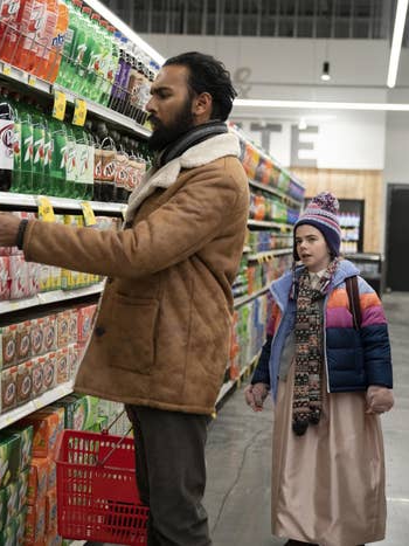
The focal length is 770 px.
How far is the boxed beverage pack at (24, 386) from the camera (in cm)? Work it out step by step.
Opposite edges: (25, 362), (24, 403)
Physical size ≈ 15.6 cm
Size in pixels = √((25 - 24)² + (403 - 362)²) = 41 px
Depth = focal length × physical size / size in pixels = 770 × 15.6 / 41 = 293.0 cm
